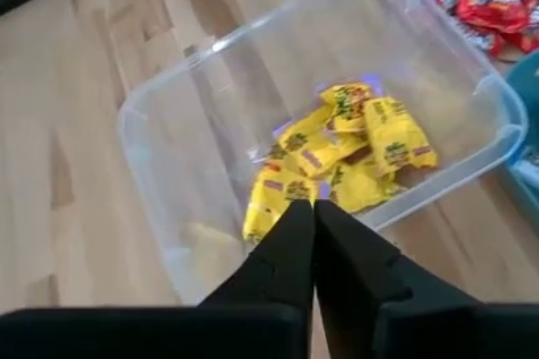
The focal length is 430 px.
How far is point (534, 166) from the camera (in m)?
0.386
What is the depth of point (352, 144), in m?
0.422
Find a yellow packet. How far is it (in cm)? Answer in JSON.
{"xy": [401, 144], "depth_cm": 39.4}
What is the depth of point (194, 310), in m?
0.035
